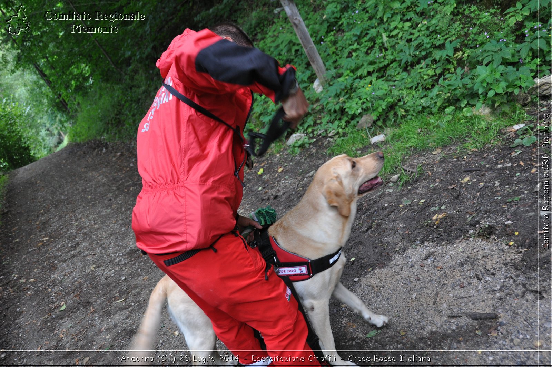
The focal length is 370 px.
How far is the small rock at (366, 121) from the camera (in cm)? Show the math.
Opposite edges: (356, 128), (372, 116)
Actual size ~ 30.1 cm
Size in the image = sqrt((372 - 356)**2 + (128 - 116)**2) = 20 px
Distance = focal length * actual size / size in the image = 370 * 30.1 / 20 = 556.9 cm
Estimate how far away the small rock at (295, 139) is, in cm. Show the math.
Opposite edges: (286, 144), (305, 134)
Actual size ~ 37.9 cm
Size in the image = sqrt((305 - 286)**2 + (144 - 134)**2) = 21 px
Distance = focal length * actual size / size in the image = 370 * 37.9 / 21 = 667.8 cm
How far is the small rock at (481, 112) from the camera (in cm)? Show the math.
Opposite edges: (472, 108), (493, 117)
Actual size ~ 27.9 cm
Size in the image = sqrt((493 - 472)**2 + (117 - 108)**2) = 23 px
Distance = focal length * actual size / size in the image = 370 * 27.9 / 23 = 448.8 cm
